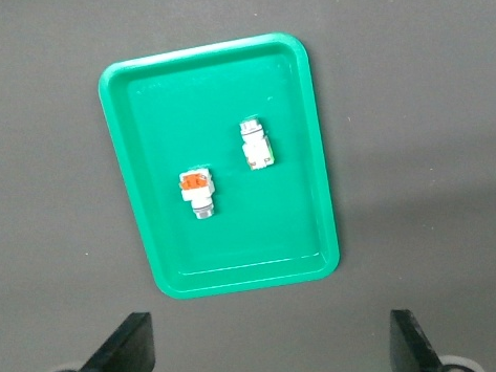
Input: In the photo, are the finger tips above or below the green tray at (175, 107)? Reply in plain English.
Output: In the photo, the finger tips are below the green tray at (175, 107).
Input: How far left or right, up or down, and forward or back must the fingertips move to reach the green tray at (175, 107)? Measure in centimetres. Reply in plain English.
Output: To get to the green tray: 15.2 cm left, 13.1 cm up and 38.2 cm forward.
